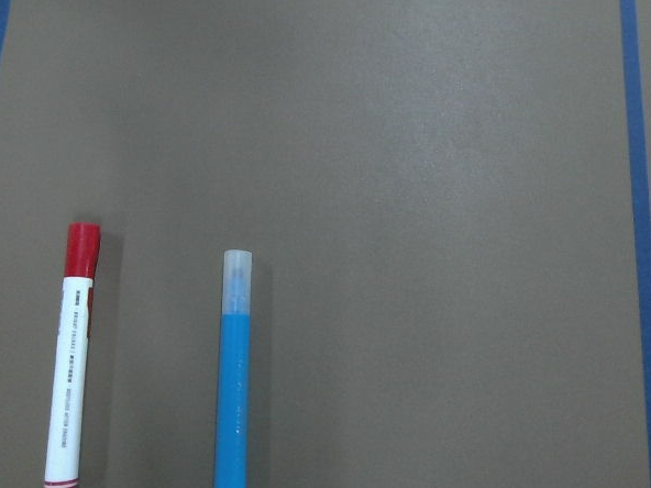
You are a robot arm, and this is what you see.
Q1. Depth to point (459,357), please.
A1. 0.279 m.

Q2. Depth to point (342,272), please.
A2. 0.290 m.

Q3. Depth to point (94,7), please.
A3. 0.330 m.

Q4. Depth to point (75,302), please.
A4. 0.276 m.

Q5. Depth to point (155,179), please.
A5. 0.305 m.

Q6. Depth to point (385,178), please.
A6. 0.302 m.

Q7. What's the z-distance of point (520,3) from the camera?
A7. 0.324 m.

